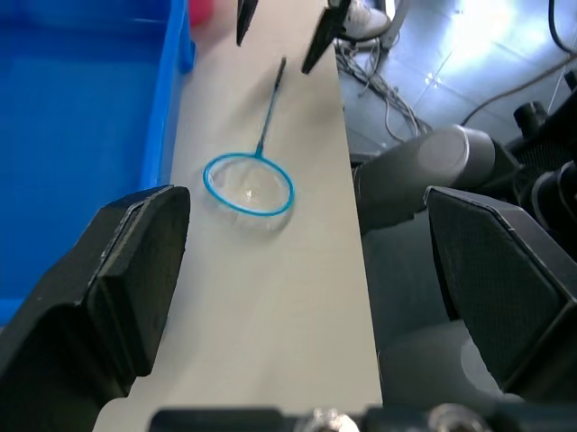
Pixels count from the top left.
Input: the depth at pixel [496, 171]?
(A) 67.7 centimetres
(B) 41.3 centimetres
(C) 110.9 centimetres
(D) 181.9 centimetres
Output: (B) 41.3 centimetres
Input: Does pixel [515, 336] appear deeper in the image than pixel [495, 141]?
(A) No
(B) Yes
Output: (A) No
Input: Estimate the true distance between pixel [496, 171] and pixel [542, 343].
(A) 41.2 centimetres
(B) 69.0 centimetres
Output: (A) 41.2 centimetres
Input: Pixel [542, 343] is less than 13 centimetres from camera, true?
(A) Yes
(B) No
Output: (A) Yes
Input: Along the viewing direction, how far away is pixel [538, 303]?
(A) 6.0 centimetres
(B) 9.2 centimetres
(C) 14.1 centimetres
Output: (A) 6.0 centimetres
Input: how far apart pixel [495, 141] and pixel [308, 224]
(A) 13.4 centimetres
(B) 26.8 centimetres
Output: (B) 26.8 centimetres
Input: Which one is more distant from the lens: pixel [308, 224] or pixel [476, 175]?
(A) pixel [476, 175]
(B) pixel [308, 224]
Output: (A) pixel [476, 175]
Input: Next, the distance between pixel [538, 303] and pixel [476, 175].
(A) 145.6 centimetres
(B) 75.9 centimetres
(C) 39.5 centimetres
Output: (C) 39.5 centimetres
